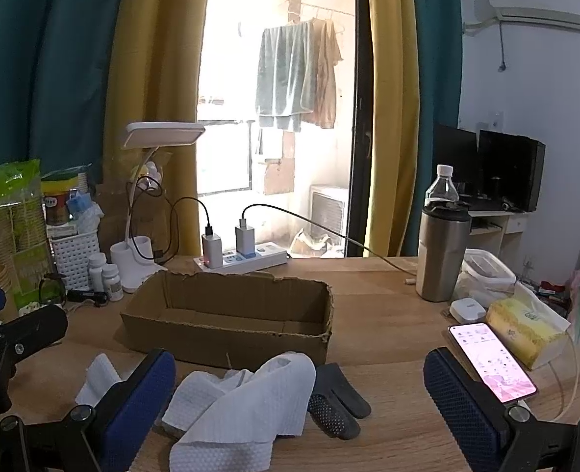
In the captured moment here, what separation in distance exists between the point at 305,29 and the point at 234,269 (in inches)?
64.58

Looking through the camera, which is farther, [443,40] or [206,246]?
[443,40]

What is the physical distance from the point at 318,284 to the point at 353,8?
1.425 metres

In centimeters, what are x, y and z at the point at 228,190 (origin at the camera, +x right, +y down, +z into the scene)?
(-46.1, -34.3, 223.6)

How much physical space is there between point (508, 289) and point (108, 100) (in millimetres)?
960

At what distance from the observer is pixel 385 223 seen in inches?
44.80

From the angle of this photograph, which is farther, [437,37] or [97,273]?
[437,37]

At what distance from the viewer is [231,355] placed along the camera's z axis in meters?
0.320

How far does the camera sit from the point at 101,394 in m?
0.246

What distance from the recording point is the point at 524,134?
1482 millimetres

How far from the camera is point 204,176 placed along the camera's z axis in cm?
217.2

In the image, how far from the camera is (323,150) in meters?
1.896

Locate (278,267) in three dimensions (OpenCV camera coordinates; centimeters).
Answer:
(-2.4, 6.4, 61.8)

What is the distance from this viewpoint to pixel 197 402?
229mm

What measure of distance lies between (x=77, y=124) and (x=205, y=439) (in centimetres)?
78.5

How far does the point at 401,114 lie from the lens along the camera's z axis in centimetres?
102.3

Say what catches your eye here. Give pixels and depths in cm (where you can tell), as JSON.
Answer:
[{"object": "steel tumbler", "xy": [441, 253], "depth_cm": 44.7}, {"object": "shallow cardboard box", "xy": [230, 320]}, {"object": "dark grey glove", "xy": [336, 402], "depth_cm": 26.8}]

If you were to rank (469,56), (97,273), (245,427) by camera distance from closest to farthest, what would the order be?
1. (245,427)
2. (97,273)
3. (469,56)
